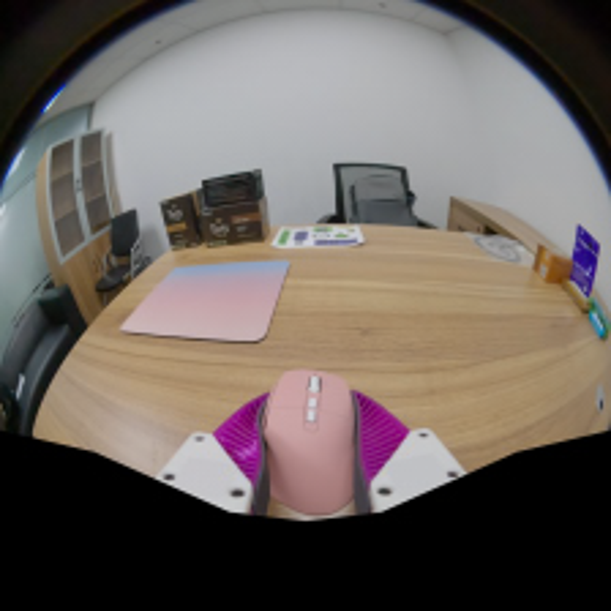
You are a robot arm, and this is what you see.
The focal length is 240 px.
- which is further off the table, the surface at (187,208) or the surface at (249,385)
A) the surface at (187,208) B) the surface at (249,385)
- A) the surface at (187,208)
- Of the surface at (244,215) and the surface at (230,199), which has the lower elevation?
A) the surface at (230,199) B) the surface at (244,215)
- B) the surface at (244,215)
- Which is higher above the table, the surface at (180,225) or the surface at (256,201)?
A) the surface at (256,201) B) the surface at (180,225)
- A) the surface at (256,201)
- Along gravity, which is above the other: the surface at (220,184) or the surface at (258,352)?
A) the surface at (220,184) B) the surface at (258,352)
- A) the surface at (220,184)
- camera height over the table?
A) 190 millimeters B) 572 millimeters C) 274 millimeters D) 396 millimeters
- A) 190 millimeters
